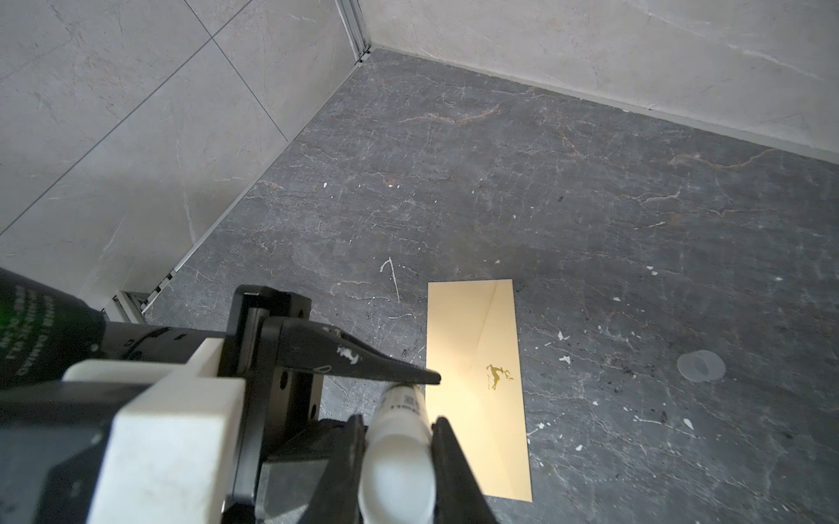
The distance from the fingertips to the white tube located at x=399, y=449 is 1.7 centimeters.
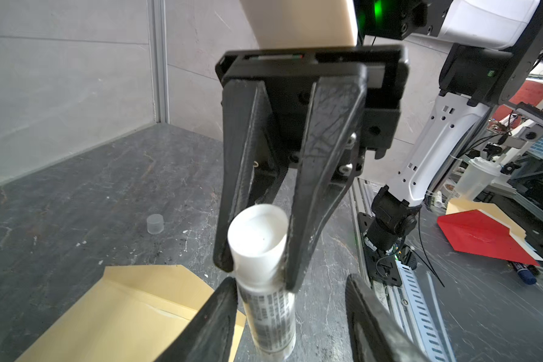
The distance from the fingertips to the white glue stick located at x=268, y=283 is 2.5 centimeters.
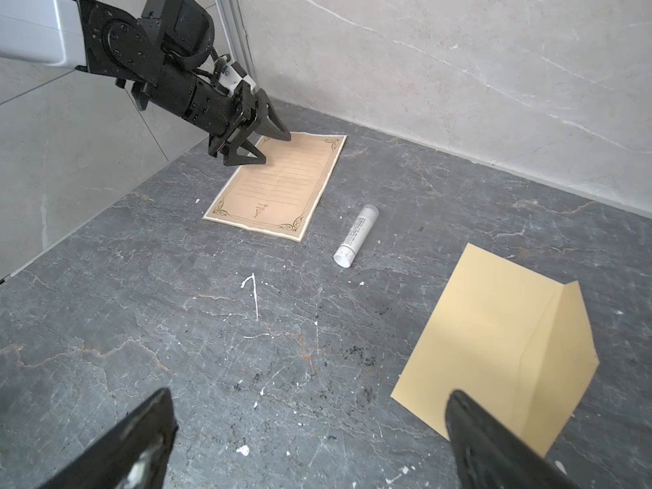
The distance from the fingertips to the plain yellow envelope located at x=499, y=338 is 29.7 centimeters.
